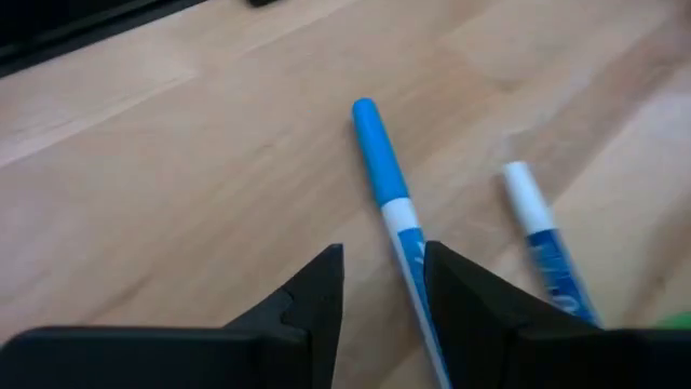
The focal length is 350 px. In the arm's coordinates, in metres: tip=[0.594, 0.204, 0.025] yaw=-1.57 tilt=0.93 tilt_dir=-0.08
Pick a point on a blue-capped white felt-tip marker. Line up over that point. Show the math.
Blue-capped white felt-tip marker: pixel (391, 211)
Spot straight below the gripper: (381, 254)
Offset right in the picture ≈ 0.001 m
Offset up in the picture ≈ 0.010 m
Picture right, in the arm's axes = (cos(yaw), sin(yaw)) = (cos(-1.57), sin(-1.57)) = (0.001, -1.000)
Picture up, in the arm's axes = (-sin(yaw), cos(yaw)) = (1.000, 0.001)
Move = offset right * picture right + offset up * picture up = 0.001 * (0.001, -1.000) + 0.010 * (1.000, 0.001) = (0.010, -0.001) m
New position = tip + move = (0.594, 0.204) + (0.010, -0.001) = (0.604, 0.203) m
Distance to move = sqrt(0.010^2 + (-0.001)^2) = 0.010 m
Already lined up (within 0.02 m)? 0.010 < 0.02, so yes
